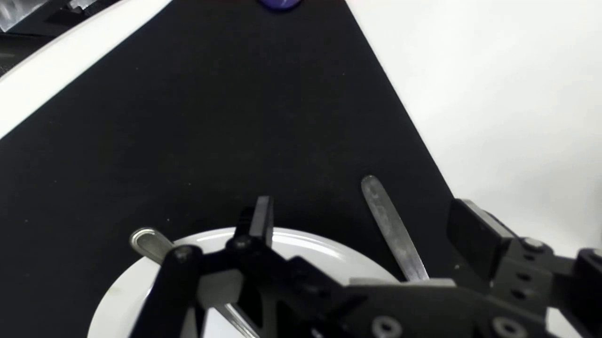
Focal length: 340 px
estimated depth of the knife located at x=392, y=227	22.3 cm
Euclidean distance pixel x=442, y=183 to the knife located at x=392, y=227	4.2 cm
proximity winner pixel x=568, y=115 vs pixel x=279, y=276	pixel x=279, y=276
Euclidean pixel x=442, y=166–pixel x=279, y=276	15.6 cm
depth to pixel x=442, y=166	21.4 cm
